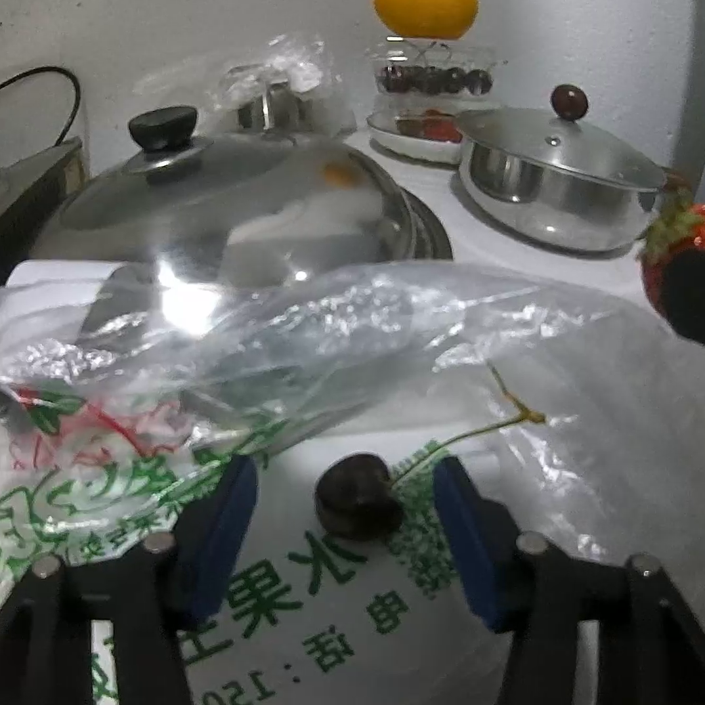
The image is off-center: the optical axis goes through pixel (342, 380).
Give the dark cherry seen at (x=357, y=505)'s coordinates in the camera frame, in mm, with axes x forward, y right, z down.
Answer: (113, 5, 41)
